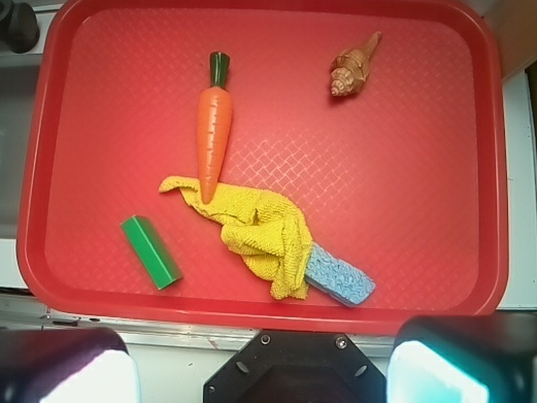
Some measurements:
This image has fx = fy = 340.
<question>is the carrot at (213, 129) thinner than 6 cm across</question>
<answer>Yes.</answer>
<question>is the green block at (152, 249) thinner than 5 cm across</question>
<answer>Yes.</answer>
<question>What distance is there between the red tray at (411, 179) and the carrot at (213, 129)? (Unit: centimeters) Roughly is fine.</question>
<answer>~17 cm.</answer>
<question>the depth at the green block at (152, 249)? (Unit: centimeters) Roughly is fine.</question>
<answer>~26 cm.</answer>
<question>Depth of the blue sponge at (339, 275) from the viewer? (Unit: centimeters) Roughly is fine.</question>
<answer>~26 cm.</answer>
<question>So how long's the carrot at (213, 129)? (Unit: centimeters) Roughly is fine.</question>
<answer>~12 cm.</answer>
